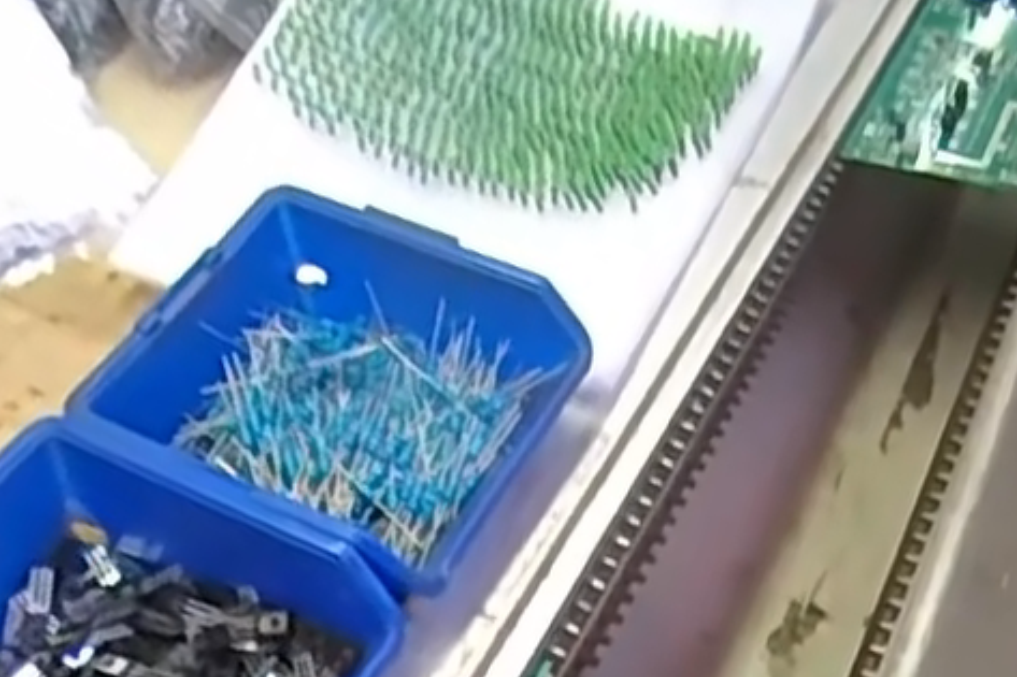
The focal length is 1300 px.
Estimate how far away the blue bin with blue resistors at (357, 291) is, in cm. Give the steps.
Edge pixels: (168, 287), (511, 482)
Physical span ≈ 13.2 cm
Apparent span = √((511 − 168)² + (482 − 287)²) = 395 px
Distance from the camera = focal length × physical span / apparent span = 1300 × 13.2 / 395 = 43.4 cm
